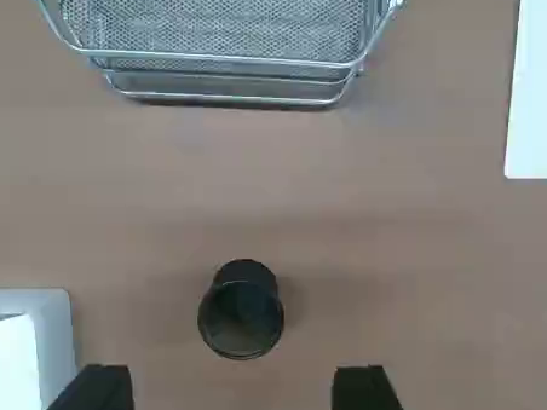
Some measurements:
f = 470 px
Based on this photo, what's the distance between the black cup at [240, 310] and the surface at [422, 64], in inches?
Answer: 14.1 in.
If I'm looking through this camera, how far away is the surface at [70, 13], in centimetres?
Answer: 41.2 cm.
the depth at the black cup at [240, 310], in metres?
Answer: 0.566 m.
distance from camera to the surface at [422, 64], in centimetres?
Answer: 54.2 cm.
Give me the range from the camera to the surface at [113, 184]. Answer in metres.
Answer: 0.554 m.
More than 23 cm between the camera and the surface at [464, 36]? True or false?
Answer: True.
